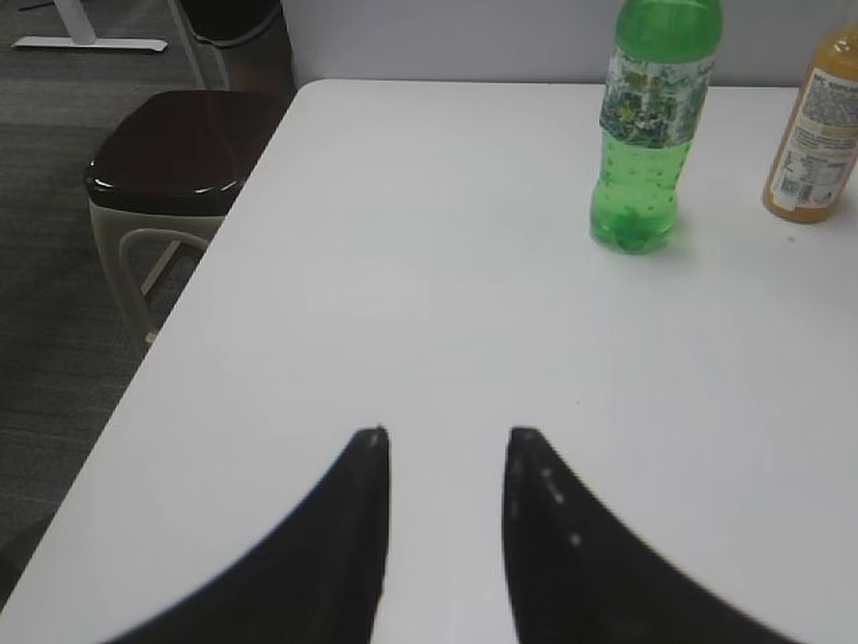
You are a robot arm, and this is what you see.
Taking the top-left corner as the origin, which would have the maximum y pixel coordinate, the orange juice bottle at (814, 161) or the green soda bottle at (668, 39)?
the orange juice bottle

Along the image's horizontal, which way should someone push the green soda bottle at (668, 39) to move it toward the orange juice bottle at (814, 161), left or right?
right

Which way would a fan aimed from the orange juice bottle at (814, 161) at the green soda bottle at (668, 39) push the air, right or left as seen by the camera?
left

